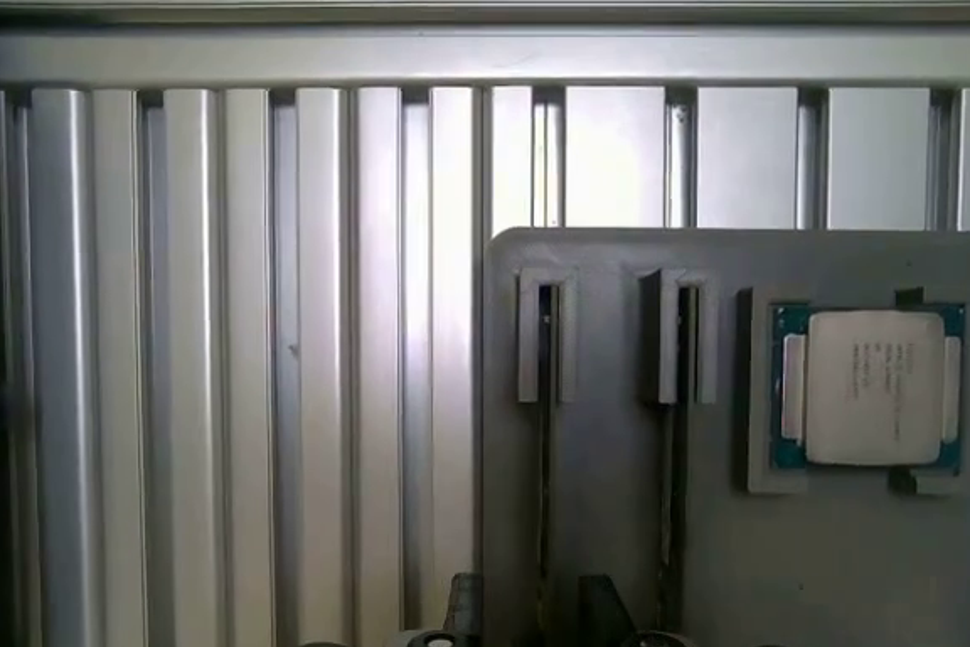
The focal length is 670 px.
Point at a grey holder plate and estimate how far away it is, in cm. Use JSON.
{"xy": [617, 322], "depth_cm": 19.1}
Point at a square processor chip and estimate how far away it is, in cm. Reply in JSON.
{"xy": [868, 388], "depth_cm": 17.8}
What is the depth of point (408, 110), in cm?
20.4
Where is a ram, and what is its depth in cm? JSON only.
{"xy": [544, 474], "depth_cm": 19.3}
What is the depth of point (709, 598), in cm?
19.4
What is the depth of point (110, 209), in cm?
20.4
